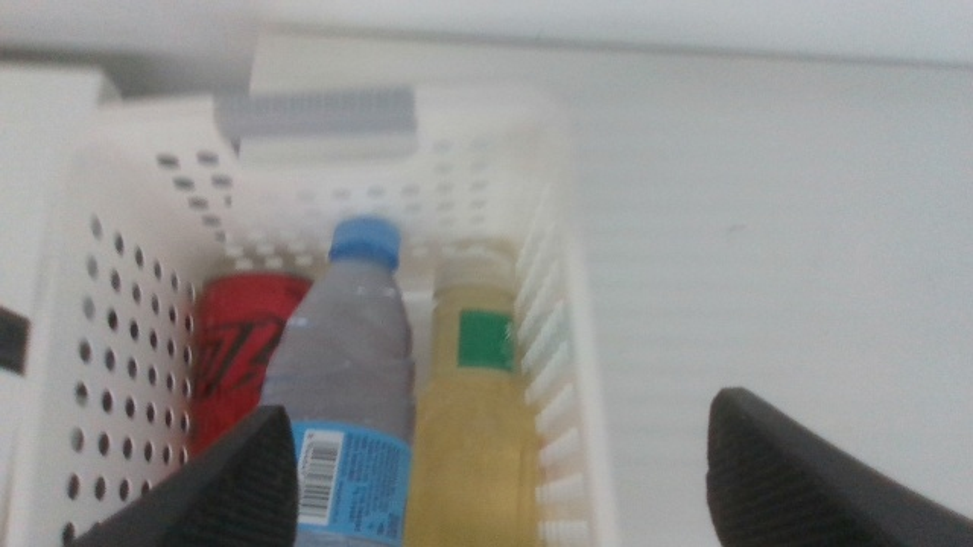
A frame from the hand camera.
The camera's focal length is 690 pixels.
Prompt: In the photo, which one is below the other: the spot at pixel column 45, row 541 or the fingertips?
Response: In the photo, the spot at pixel column 45, row 541 is below the fingertips.

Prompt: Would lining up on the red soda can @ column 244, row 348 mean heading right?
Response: No

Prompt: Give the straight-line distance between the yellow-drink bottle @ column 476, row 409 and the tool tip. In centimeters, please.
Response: About 17.7cm.

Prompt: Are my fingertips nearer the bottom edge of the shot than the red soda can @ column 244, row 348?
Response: Yes.

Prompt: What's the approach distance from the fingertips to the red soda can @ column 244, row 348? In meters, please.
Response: 0.193m or so.

